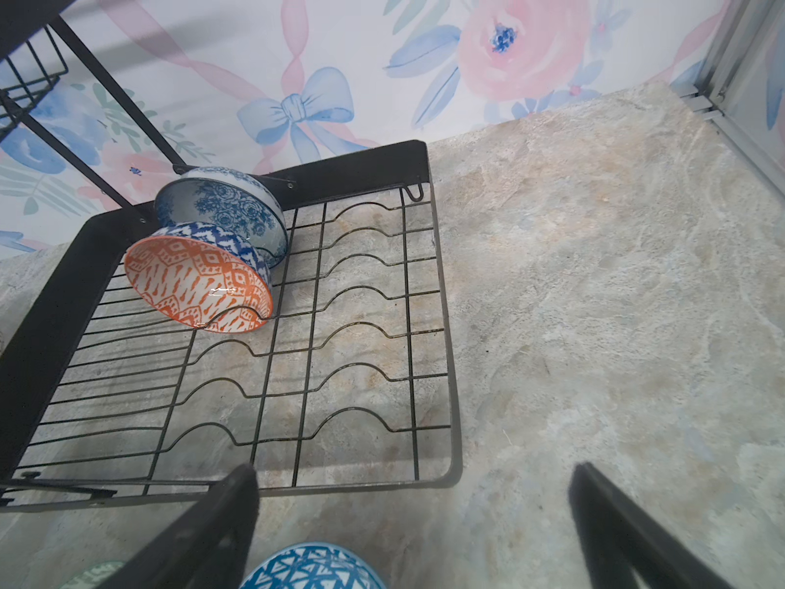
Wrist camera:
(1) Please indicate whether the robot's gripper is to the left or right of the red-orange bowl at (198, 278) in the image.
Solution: right
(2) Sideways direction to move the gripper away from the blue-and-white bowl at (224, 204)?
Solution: right
